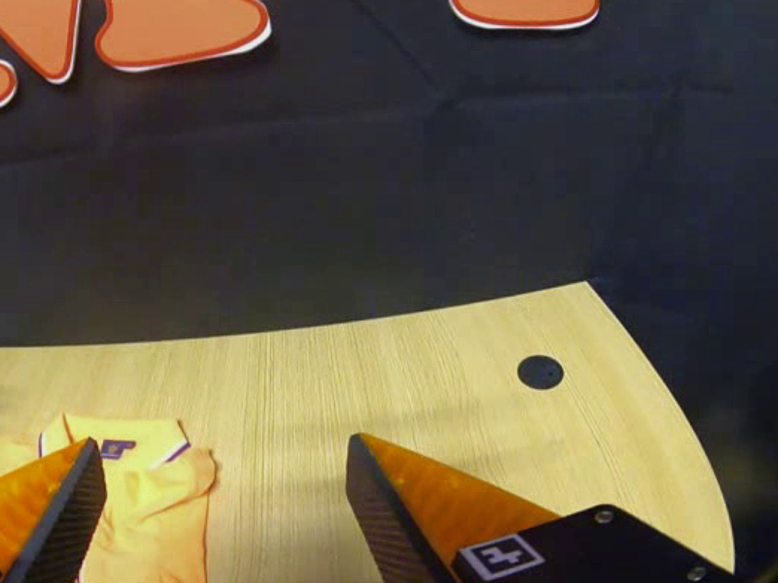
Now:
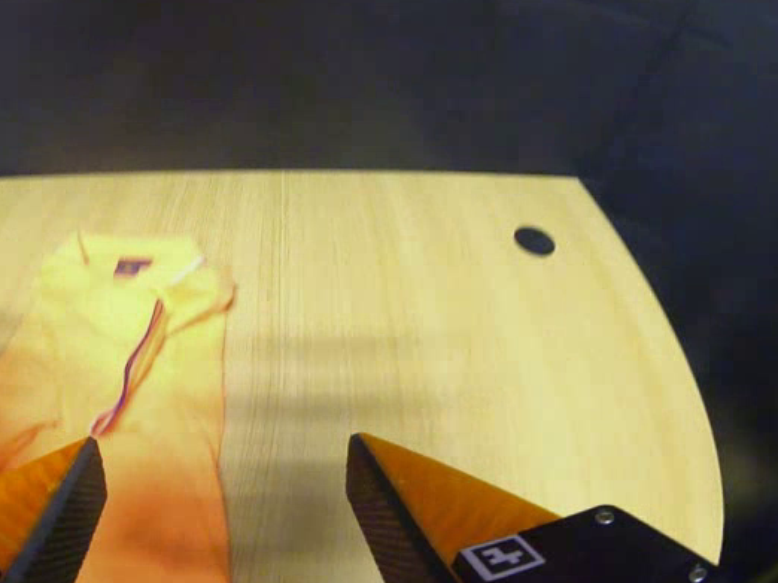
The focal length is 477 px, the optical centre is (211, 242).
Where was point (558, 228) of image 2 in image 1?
[566, 350]
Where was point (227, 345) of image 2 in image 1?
[209, 523]
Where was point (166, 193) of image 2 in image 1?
[151, 360]
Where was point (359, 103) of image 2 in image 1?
[337, 255]
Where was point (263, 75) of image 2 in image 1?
[228, 239]
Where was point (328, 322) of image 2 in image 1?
[317, 502]
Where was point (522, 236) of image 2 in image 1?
[527, 368]
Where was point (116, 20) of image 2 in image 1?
[68, 195]
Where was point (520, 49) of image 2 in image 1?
[506, 166]
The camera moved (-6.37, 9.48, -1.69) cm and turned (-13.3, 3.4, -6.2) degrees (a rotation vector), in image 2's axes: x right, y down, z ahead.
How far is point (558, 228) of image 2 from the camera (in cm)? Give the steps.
In image 1: (566, 350)
Lens distortion: too large to triangulate
Depth ≈ 49.0 cm
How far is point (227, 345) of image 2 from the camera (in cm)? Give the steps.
In image 1: (209, 523)
Lens distortion: too large to triangulate
Depth ≈ 42.7 cm
